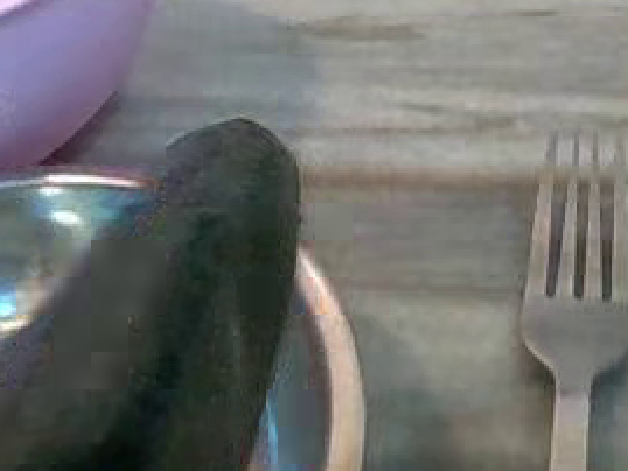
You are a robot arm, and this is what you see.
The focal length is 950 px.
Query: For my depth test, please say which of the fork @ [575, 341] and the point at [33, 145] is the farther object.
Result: point at [33, 145]
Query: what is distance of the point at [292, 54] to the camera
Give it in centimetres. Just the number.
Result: 27.4
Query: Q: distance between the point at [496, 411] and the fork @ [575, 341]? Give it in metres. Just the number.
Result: 0.021
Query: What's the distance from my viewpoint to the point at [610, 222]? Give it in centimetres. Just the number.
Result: 20.0
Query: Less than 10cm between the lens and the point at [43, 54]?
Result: No
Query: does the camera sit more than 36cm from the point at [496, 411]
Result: No
